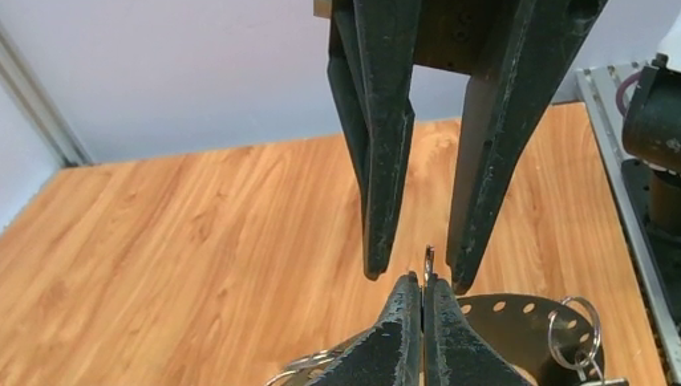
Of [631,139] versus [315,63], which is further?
[315,63]

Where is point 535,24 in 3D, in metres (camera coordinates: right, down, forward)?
(0.046, -0.040, 0.132)

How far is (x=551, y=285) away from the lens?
1.475 ft

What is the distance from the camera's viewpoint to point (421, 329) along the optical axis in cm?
10.5

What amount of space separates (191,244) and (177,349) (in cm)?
14.3

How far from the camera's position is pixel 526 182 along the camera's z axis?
560 mm

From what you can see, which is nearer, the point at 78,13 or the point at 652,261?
the point at 652,261

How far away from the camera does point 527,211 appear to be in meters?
0.526

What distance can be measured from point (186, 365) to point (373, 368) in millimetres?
449

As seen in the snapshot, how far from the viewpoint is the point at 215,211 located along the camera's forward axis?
670 mm

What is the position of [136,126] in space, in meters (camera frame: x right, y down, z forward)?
(-0.286, -0.093, 0.876)

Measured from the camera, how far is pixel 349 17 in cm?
17.1

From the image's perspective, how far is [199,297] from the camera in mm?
563

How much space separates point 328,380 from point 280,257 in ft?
1.630

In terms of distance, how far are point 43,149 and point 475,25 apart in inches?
33.10

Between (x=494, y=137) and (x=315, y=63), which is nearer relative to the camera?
(x=494, y=137)

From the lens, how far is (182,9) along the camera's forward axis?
0.759 m

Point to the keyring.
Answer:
(574, 334)
